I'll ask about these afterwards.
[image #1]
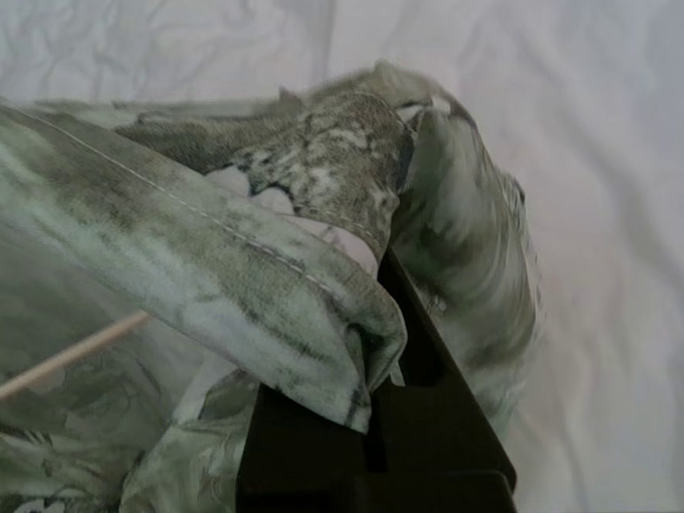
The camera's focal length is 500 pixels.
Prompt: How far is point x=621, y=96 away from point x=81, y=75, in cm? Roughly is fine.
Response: 49 cm

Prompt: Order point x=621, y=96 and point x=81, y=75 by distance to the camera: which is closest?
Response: point x=621, y=96

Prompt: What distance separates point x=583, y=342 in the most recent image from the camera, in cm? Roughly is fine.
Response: 34 cm

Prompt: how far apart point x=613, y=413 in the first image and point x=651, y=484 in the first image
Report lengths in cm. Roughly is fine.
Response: 4 cm

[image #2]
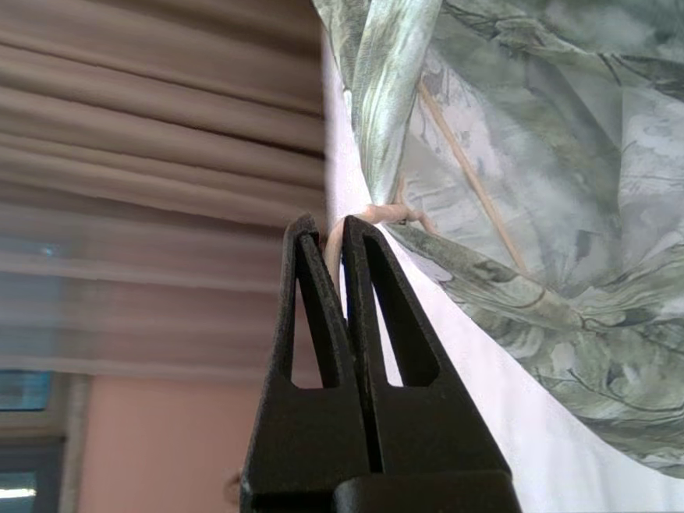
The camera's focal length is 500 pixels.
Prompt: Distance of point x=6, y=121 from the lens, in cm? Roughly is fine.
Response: 127 cm

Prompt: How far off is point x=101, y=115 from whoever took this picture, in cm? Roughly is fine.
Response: 139 cm

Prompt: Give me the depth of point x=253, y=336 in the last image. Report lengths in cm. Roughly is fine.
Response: 164 cm

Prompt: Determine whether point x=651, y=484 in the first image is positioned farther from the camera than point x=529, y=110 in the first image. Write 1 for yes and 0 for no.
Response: 0

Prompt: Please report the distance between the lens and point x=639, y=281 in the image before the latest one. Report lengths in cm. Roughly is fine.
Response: 33 cm

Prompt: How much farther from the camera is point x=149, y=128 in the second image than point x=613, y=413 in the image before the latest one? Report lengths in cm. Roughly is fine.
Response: 114 cm

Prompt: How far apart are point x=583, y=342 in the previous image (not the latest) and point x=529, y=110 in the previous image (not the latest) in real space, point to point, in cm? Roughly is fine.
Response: 17 cm

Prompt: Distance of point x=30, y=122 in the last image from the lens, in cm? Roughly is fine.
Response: 130 cm

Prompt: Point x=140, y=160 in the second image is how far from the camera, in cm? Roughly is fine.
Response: 147 cm

